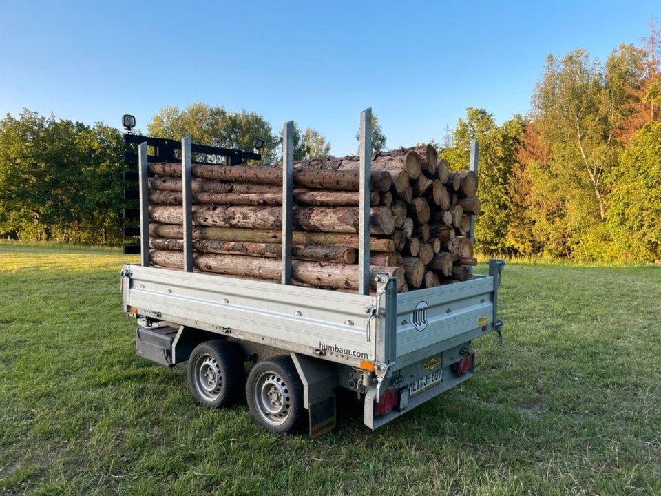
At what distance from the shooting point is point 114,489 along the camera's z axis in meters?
3.08

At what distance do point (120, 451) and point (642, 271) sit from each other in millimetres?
18903

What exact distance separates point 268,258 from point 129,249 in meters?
2.35

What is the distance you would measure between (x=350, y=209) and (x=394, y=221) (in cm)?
35

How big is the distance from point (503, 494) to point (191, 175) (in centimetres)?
388

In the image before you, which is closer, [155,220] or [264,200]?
[264,200]

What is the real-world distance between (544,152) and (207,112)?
3383cm

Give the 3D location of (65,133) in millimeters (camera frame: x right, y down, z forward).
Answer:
(-23529, -10189, 39938)

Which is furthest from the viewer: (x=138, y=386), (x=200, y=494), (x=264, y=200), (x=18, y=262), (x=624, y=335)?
(x=18, y=262)

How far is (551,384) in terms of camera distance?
505 cm

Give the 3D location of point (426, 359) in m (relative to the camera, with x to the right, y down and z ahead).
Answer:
(0.82, 0.96, 3.85)

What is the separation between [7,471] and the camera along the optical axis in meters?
3.31

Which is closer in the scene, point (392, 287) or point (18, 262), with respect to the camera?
point (392, 287)

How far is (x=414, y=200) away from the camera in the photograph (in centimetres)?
381

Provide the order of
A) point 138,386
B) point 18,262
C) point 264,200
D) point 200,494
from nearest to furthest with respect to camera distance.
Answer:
point 200,494 → point 264,200 → point 138,386 → point 18,262

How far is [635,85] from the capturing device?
1166 inches

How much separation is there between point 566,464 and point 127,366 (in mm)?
4804

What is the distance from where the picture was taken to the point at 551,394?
4.78 metres

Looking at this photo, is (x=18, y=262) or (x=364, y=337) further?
(x=18, y=262)

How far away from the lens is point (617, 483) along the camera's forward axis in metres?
3.12

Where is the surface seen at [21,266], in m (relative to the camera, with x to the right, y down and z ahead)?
(-10.64, 0.63, 15.45)

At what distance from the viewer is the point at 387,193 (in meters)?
3.52

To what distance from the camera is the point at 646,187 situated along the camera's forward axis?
24906 mm
